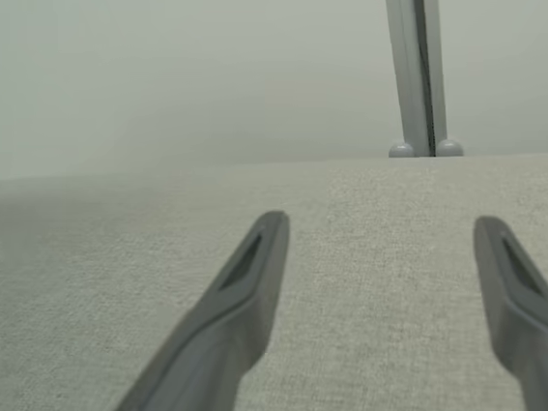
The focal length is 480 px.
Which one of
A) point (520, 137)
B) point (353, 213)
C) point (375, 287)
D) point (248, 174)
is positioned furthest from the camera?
point (520, 137)

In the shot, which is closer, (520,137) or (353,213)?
(353,213)

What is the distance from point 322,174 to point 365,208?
76 millimetres

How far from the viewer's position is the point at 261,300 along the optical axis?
0.281ft

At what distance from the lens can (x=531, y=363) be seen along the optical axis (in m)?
0.068

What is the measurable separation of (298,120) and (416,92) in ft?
0.605

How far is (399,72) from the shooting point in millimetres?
620

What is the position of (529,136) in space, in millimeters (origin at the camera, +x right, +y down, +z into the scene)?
(348, -96, 593)

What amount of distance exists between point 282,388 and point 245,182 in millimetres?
228

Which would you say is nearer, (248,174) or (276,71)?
(248,174)

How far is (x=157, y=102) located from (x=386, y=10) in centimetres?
39.6

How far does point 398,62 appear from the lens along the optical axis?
2.015ft

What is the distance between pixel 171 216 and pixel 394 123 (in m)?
0.393

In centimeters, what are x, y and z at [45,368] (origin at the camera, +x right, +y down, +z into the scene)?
(-11.2, 8.2, 26.6)

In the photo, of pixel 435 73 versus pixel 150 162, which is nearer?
pixel 435 73

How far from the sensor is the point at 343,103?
67.5cm

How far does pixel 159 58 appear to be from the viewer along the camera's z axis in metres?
0.753

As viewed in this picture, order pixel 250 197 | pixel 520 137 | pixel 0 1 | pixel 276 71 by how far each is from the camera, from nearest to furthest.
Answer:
pixel 250 197 < pixel 520 137 < pixel 276 71 < pixel 0 1

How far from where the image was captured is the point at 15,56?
0.859 m

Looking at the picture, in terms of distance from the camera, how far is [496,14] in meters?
0.529

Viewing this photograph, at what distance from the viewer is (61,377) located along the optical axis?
0.256 metres

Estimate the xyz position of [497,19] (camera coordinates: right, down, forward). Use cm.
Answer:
(26.9, -23.0, 53.2)

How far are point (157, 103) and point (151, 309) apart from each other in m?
0.576
